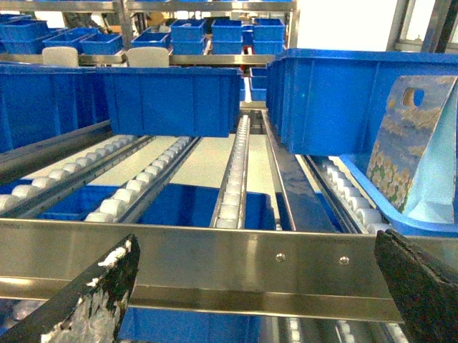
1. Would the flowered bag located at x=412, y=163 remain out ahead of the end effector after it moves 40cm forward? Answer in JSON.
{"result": false}
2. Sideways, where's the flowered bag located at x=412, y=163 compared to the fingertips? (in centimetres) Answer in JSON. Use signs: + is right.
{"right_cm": 17.0}
